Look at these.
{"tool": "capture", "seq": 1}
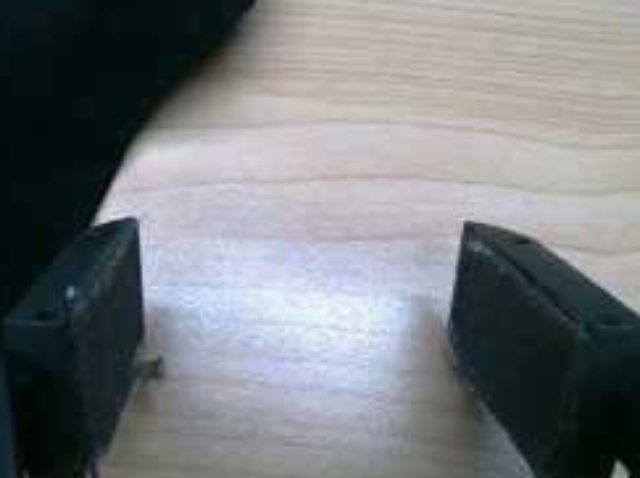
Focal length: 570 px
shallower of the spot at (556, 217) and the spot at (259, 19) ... The spot at (556, 217).
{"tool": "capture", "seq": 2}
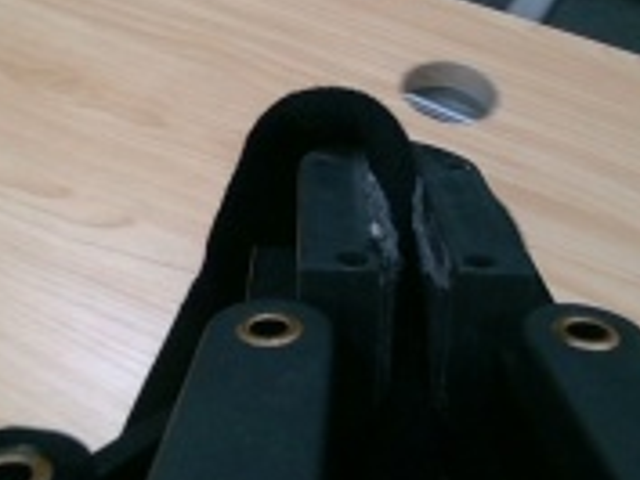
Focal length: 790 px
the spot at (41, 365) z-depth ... 28.5 cm.
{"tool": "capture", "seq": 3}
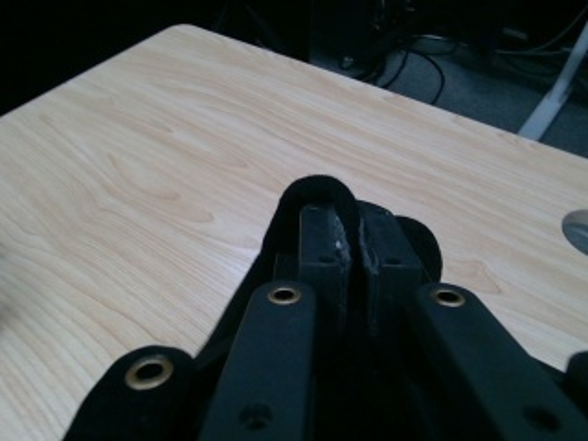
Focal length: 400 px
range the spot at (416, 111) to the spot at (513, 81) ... 137.2 cm.
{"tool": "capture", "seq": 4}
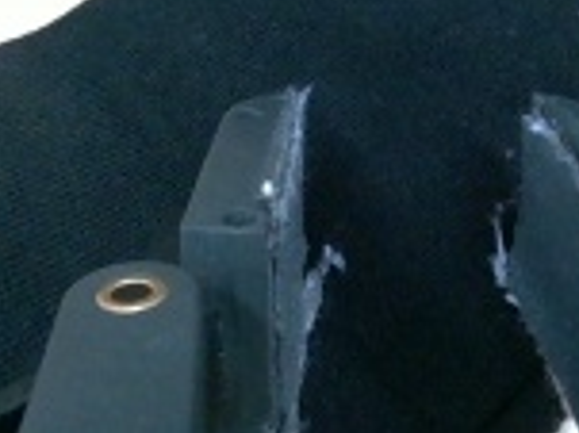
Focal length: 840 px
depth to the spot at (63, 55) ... 11.5 cm.
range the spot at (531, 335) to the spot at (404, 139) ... 2.9 cm.
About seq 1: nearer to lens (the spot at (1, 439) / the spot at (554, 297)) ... The spot at (1, 439).
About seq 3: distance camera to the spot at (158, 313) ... 27.6 cm.
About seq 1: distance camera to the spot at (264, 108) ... 13.2 cm.
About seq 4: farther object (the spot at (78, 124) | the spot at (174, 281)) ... The spot at (78, 124).
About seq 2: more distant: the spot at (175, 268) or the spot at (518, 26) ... The spot at (518, 26).
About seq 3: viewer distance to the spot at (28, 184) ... 36.8 cm.
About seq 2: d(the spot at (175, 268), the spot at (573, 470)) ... 26.8 cm.
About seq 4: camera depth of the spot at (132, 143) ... 10.6 cm.
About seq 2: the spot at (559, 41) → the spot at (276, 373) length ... 41.1 cm.
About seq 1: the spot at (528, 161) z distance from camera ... 13.2 cm.
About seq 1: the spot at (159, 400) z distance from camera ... 9.6 cm.
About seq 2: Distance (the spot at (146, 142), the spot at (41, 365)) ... 12.0 cm.
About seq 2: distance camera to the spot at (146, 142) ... 36.2 cm.
